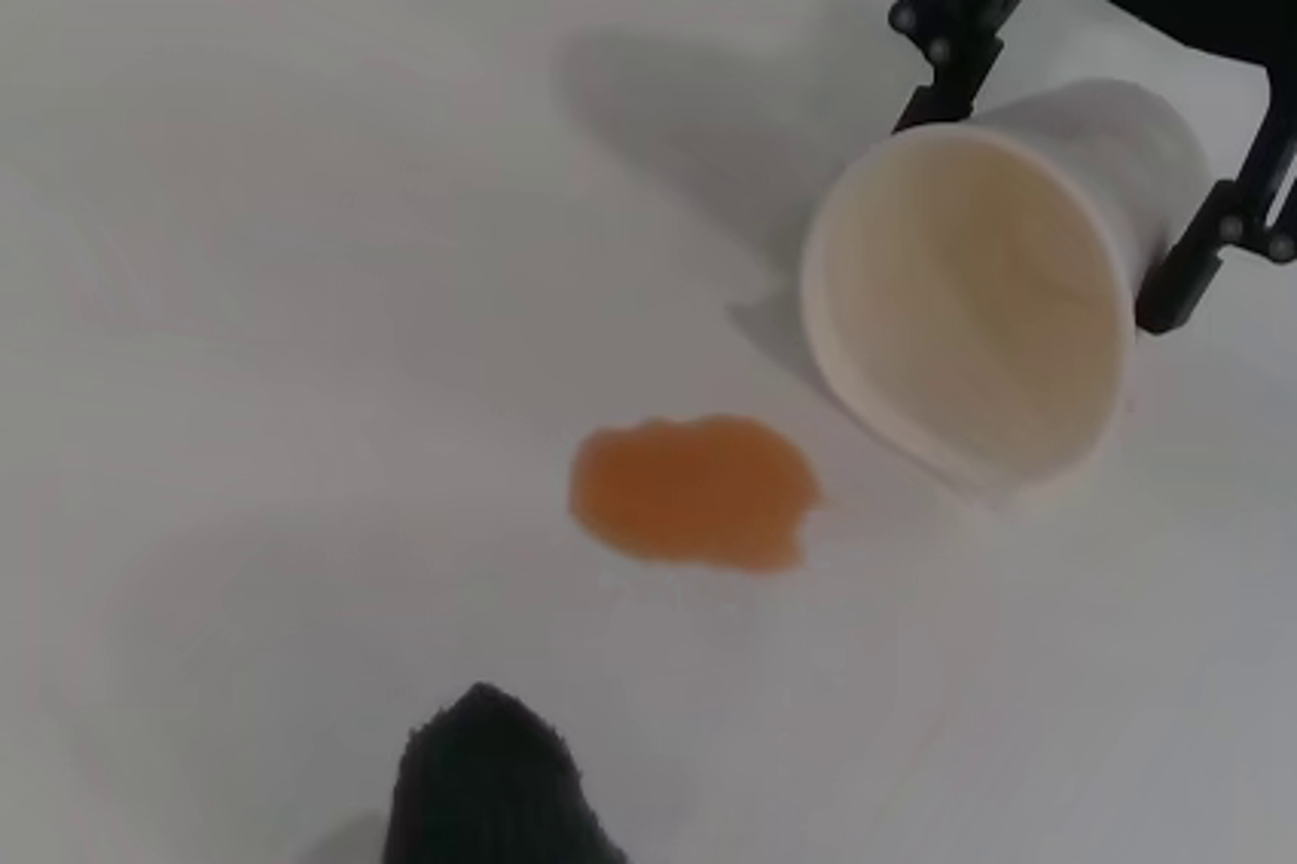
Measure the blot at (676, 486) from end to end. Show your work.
Real span: about 4.7 cm
Edges: (572, 475), (814, 501)
Apparent span = sqrt((814 - 572)^2 + (501 - 475)^2) = 243 px
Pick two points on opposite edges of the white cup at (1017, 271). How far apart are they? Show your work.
Real span: about 6.8 cm
Edges: (832, 195), (1134, 320)
Apparent span = sqrt((1134 - 832)^2 + (320 - 195)^2) = 327 px
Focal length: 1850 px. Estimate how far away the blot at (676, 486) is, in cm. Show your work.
Distance = focal length * real span / apparent span = 1850 * 4.7 / 243 = 35.8 cm
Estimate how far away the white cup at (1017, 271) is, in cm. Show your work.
Distance = focal length * real span / apparent span = 1850 * 6.8 / 327 = 38.5 cm
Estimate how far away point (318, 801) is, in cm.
28.1
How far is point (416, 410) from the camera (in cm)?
34.4
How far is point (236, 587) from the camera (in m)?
0.305
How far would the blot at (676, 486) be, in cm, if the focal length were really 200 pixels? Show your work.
Distance = focal length * real span / apparent span = 200 * 4.7 / 243 = 3.9 cm
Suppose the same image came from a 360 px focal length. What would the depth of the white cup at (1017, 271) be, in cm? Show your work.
Distance = focal length * real span / apparent span = 360 * 6.8 / 327 = 7.5 cm
